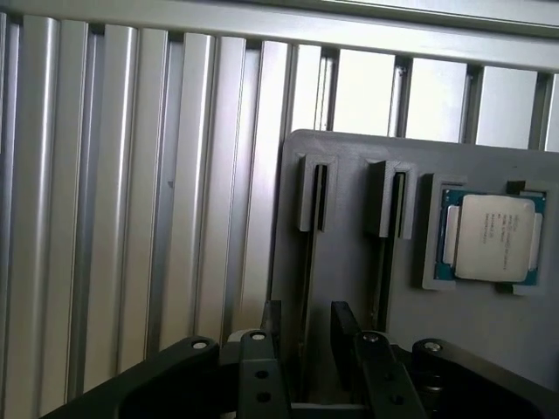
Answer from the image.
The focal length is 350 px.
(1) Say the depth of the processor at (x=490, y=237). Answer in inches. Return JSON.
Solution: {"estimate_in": 6.6}
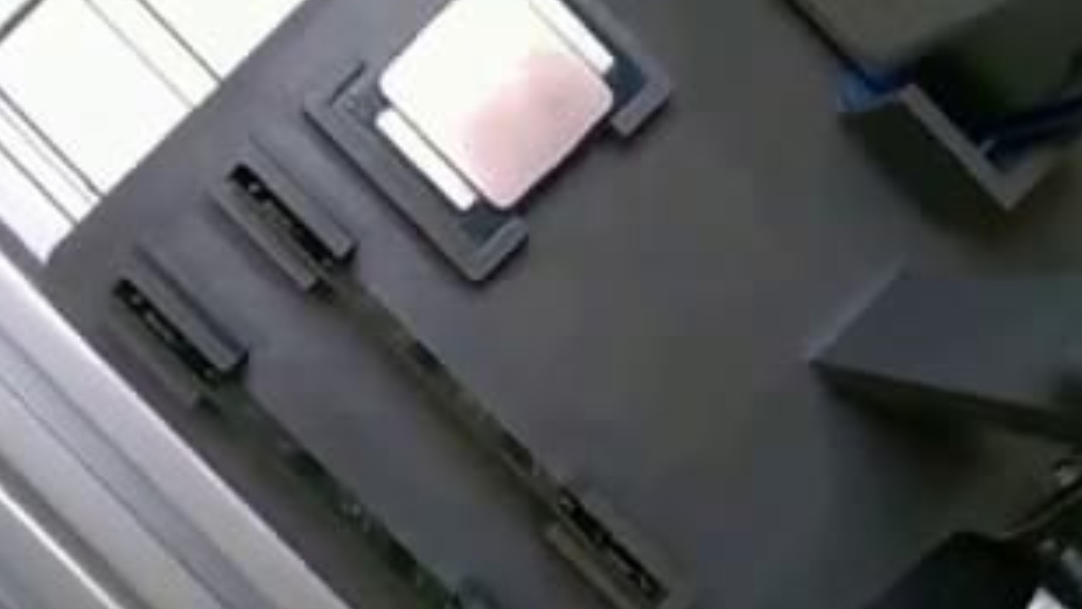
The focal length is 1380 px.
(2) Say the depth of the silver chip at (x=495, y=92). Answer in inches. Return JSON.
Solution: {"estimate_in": 12.2}
